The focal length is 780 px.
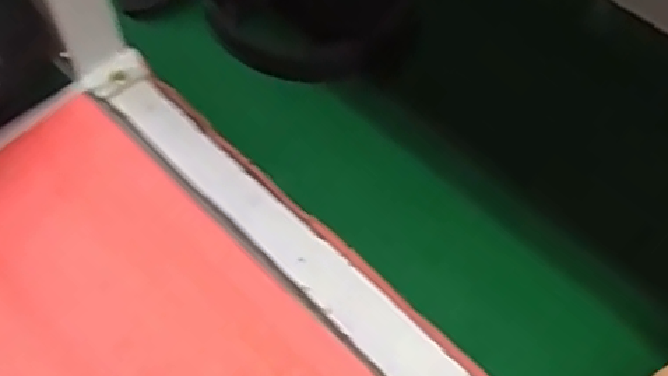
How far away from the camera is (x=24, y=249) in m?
0.482

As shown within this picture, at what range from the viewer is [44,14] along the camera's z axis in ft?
1.832

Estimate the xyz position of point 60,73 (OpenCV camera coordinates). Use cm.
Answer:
(-20.0, -8.3, 57.2)

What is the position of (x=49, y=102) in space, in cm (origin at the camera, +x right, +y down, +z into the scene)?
(-20.7, -6.1, 56.7)

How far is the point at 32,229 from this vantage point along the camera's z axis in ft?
1.604

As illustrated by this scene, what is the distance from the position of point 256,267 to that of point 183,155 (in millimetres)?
101

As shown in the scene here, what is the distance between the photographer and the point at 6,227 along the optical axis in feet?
1.617

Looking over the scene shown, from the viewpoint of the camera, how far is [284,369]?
0.425 m

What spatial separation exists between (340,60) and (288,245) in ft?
0.461

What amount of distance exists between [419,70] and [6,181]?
0.304m

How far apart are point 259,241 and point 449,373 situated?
0.485 ft

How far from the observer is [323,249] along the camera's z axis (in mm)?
491

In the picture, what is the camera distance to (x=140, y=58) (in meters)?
0.585

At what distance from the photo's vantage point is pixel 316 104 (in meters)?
0.597

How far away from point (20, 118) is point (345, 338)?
293mm

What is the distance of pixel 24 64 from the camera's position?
543 mm

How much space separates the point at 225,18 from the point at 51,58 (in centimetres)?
13.3

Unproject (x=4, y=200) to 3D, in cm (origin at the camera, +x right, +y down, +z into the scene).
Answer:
(-21.6, 0.9, 50.6)
